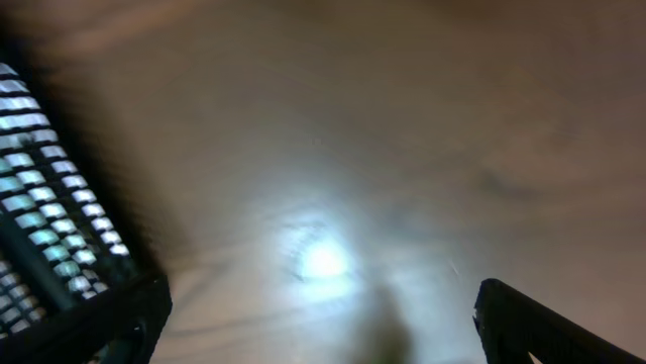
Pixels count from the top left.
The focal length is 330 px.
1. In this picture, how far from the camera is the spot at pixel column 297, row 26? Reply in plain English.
21.6 centimeters, roughly.
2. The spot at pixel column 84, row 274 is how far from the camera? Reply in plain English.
About 21.9 centimeters.
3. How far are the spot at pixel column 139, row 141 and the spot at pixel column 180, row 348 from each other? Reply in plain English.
It's about 20.0 centimeters.
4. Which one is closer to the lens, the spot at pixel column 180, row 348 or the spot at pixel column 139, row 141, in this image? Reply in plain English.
Closer: the spot at pixel column 139, row 141
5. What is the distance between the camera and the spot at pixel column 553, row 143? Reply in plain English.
Its depth is about 22.5 centimeters.
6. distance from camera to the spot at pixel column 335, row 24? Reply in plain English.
21.4 centimeters from the camera.
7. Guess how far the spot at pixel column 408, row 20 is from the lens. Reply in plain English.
It's roughly 20.9 centimeters from the lens.
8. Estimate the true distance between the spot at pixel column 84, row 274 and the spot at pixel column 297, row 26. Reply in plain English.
About 21.9 centimeters.
